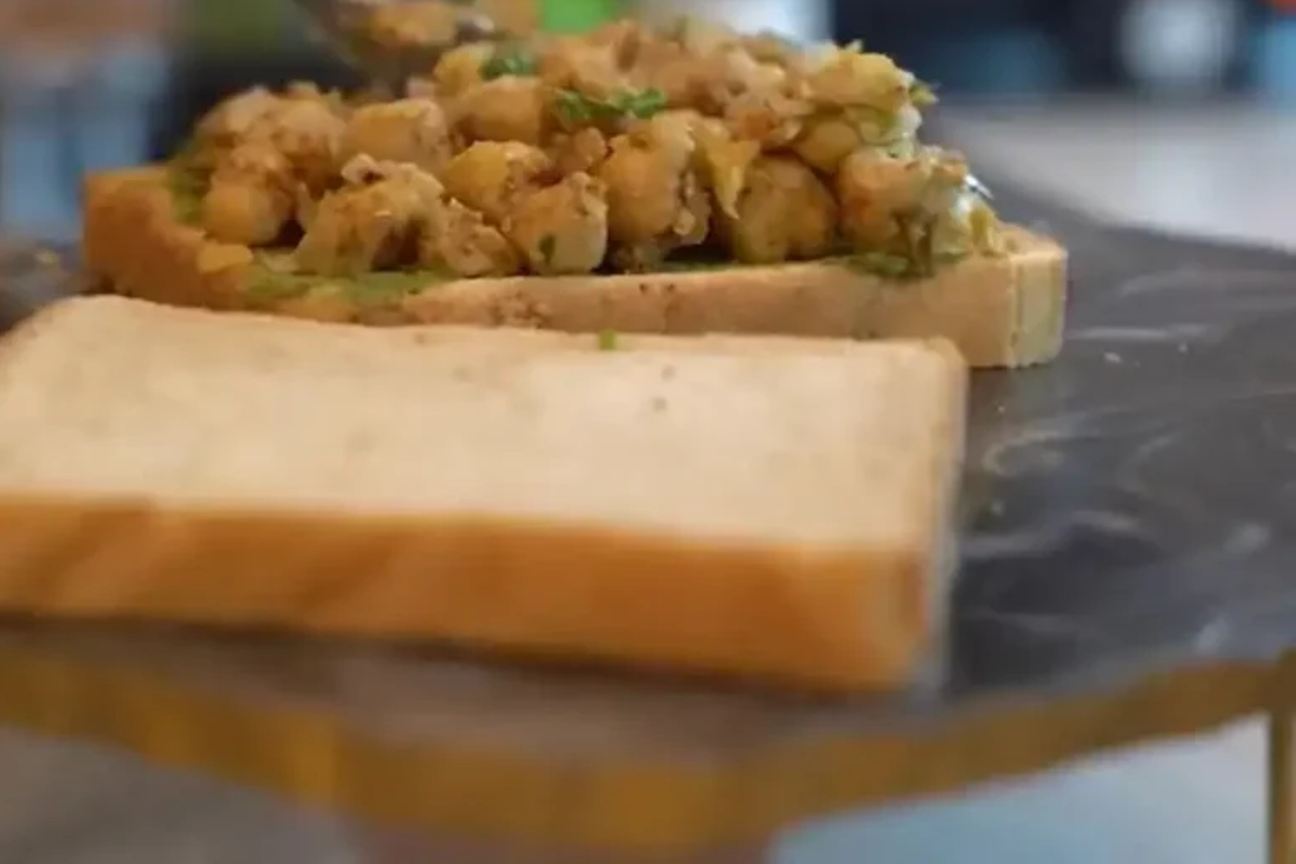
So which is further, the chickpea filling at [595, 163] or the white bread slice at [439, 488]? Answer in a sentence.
Between the chickpea filling at [595, 163] and the white bread slice at [439, 488], the object deeper in the scene is the chickpea filling.
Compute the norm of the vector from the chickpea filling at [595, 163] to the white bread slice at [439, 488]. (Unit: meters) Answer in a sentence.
Taking depth into account, the chickpea filling at [595, 163] and the white bread slice at [439, 488] are 0.089 meters apart.
